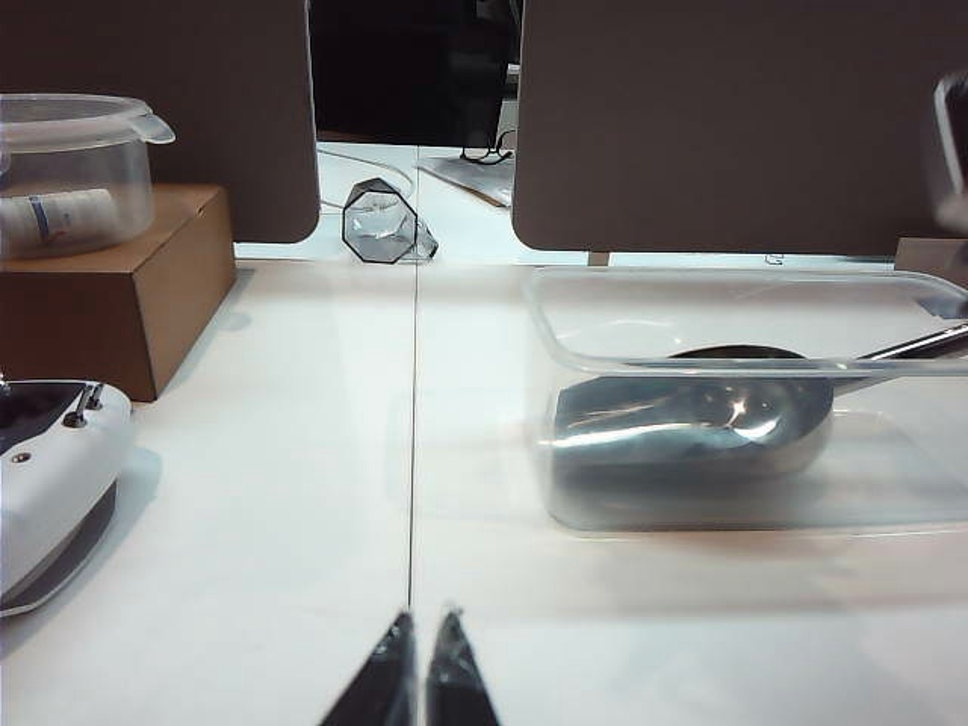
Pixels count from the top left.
**What is the separation between the fingertips and the box at pixel (654, 439)?**
I estimate 25.5cm.

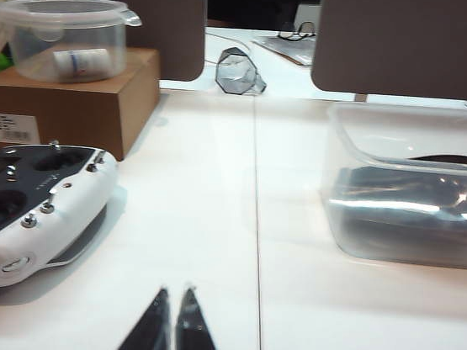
**What is the separation between the fingertips and the box at pixel (399, 179)?**
I estimate 26.0cm.

